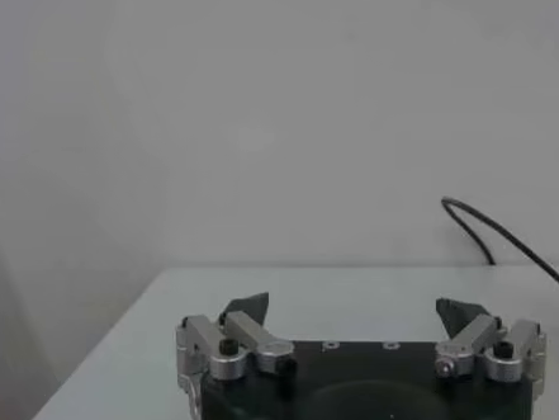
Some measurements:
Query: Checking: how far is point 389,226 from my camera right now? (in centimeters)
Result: ~53.6 centimeters
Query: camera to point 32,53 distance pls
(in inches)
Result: ~20.0 inches
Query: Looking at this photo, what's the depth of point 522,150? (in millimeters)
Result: ~494 millimeters
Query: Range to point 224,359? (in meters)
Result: ~0.149 meters
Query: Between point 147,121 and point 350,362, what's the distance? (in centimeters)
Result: ~44.2 centimeters
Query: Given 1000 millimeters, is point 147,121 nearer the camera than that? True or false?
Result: true
